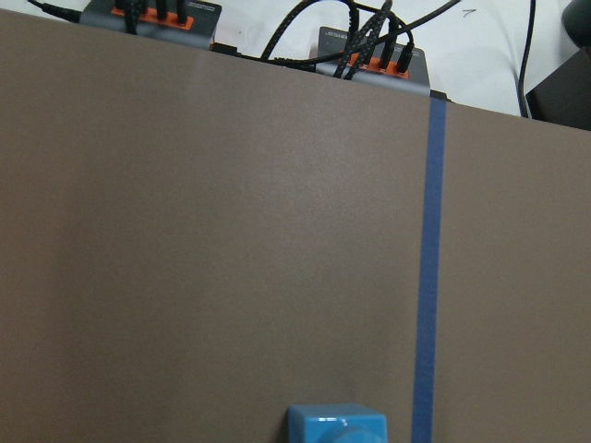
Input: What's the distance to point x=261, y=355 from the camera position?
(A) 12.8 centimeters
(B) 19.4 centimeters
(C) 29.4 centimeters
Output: (B) 19.4 centimeters
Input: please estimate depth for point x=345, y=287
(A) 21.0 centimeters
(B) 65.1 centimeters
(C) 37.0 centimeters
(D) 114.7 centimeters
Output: (A) 21.0 centimeters
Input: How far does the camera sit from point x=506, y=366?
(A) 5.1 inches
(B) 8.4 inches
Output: (B) 8.4 inches
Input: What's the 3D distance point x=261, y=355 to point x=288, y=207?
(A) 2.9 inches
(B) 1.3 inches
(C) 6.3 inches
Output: (A) 2.9 inches
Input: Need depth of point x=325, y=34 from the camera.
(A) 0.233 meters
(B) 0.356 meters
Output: (B) 0.356 meters
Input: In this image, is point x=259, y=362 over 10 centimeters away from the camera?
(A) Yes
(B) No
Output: (A) Yes
